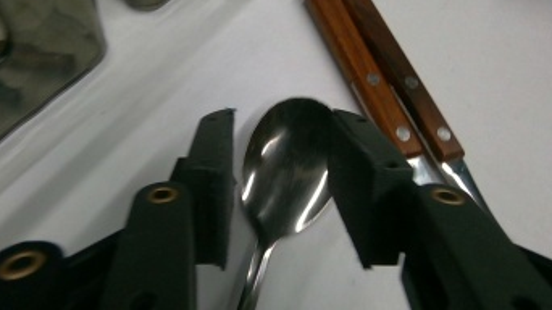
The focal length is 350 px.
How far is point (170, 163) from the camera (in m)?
0.130
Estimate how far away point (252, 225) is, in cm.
11.0
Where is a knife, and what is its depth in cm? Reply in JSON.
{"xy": [444, 147], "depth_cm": 14.2}
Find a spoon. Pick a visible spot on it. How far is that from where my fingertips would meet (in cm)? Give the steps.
Where the fingertips would meet: pixel (281, 139), depth ≈ 11.4 cm
Spoon: pixel (286, 196), depth ≈ 10.5 cm
Ahead = object depth − fingertip depth = 10.5 − 11.4 = -0.9 cm
Right of the fingertips ≈ 0.1 cm
Down from the fingertips ≈ 1.6 cm
Straight-line distance = √(ahead² + right² + down²) = √((-0.9)² + 0.1² + 1.6²) = 1.8 cm
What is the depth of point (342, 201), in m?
0.087
